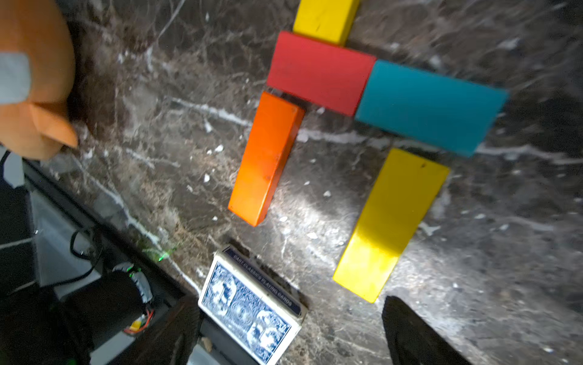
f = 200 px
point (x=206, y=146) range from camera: 183 mm
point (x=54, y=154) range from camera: 266 mm
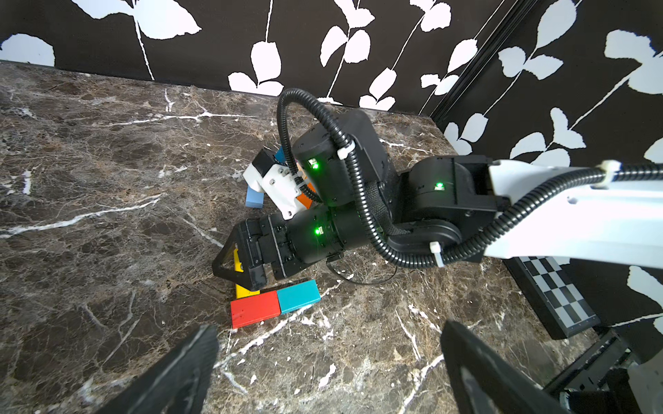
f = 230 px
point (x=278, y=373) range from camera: 283 mm
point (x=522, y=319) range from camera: 469 mm
